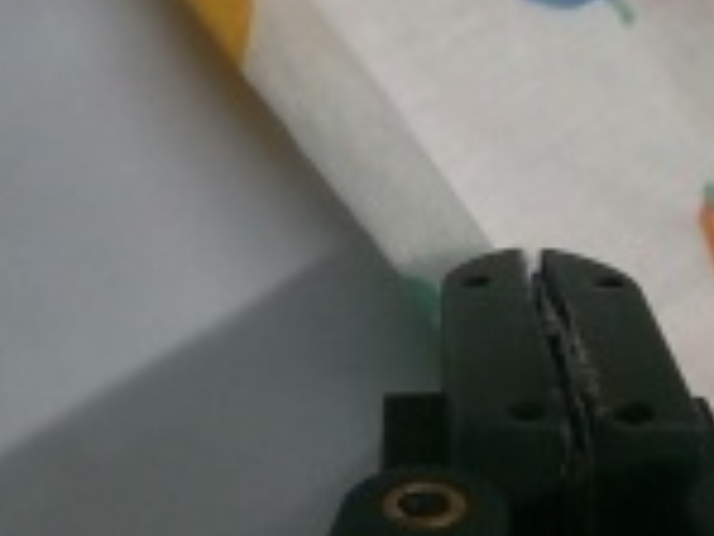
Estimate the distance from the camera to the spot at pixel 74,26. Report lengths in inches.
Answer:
4.8 in.
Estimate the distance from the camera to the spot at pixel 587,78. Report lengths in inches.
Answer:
6.0 in.
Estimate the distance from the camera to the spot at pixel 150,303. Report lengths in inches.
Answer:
4.4 in.
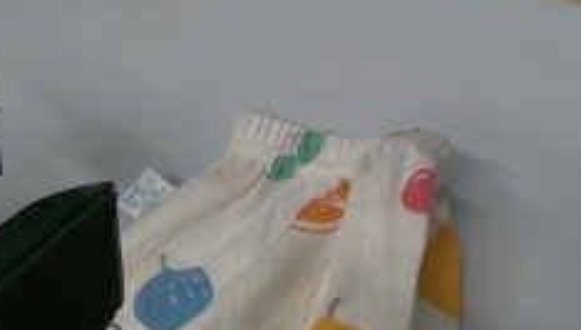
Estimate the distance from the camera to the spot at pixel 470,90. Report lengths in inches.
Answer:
8.7 in.
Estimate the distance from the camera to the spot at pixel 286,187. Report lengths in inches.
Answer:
7.9 in.
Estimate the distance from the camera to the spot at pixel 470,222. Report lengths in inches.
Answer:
7.3 in.
